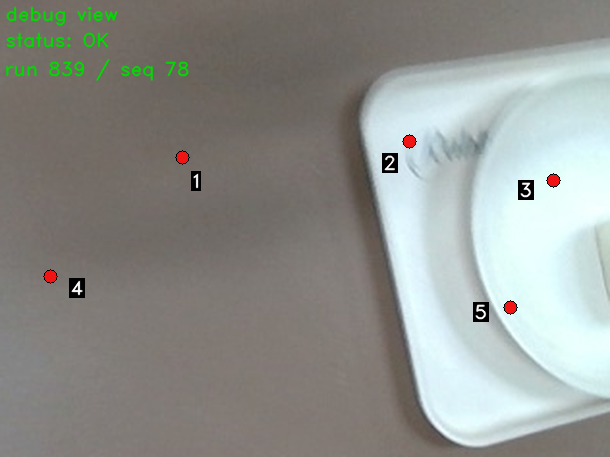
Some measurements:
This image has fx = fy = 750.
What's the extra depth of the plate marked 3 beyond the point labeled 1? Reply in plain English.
6.6 cm more distance.
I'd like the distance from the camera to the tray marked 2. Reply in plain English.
Maybe 44.4 cm.
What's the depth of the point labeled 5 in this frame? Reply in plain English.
It's 45.1 cm away.
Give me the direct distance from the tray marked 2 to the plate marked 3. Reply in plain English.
Looks like 9.7 cm.
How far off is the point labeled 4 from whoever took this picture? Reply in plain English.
About 37.7 cm.
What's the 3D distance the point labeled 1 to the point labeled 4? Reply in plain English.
Straight line: 9.6 cm.
